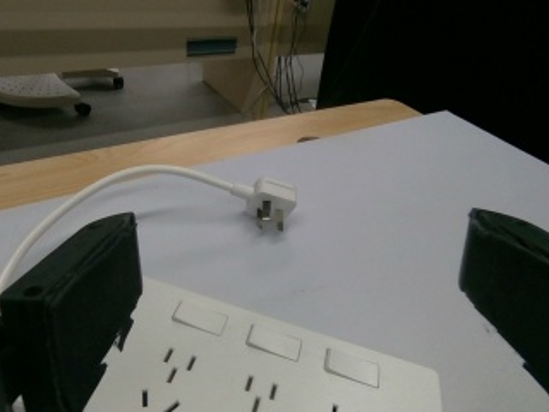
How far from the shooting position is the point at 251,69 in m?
1.682

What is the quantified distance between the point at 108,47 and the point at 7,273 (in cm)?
123.1

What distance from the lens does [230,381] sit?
18.5 centimetres

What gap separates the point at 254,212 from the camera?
0.310 metres

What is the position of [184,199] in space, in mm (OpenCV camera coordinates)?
(-79, -5, 325)

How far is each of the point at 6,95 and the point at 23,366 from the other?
1856 millimetres

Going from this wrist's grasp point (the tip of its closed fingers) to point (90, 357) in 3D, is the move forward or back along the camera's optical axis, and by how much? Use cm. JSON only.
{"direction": "back", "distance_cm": 4.5}

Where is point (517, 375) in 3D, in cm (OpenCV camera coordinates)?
(15.6, 10.9, 24.4)

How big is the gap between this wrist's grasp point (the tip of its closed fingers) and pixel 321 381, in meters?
0.117

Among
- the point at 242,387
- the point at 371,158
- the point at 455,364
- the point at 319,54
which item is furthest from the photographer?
the point at 319,54

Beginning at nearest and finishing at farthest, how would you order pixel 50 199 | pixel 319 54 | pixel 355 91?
1. pixel 50 199
2. pixel 355 91
3. pixel 319 54

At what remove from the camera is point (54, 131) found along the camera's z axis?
1516 millimetres

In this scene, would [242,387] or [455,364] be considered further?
[455,364]

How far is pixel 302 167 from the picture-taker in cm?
39.5

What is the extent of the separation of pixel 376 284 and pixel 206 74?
80.74 inches

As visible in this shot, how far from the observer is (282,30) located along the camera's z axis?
60.18 inches

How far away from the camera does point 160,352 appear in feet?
0.624

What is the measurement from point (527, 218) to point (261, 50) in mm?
1364

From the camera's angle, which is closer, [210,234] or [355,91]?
[210,234]

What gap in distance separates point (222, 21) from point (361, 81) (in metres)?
0.562

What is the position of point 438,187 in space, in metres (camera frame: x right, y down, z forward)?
(0.177, -0.020, 0.408)

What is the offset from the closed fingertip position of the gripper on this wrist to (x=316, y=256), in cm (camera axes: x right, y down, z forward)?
(2.8, 3.3, 18.4)

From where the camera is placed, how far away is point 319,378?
19.5 centimetres

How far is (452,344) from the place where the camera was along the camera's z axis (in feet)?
0.834

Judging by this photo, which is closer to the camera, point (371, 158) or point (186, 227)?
point (186, 227)

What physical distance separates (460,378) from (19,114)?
6.231ft

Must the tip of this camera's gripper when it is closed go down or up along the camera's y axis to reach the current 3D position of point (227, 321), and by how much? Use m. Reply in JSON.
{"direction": "down", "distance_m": 0.058}
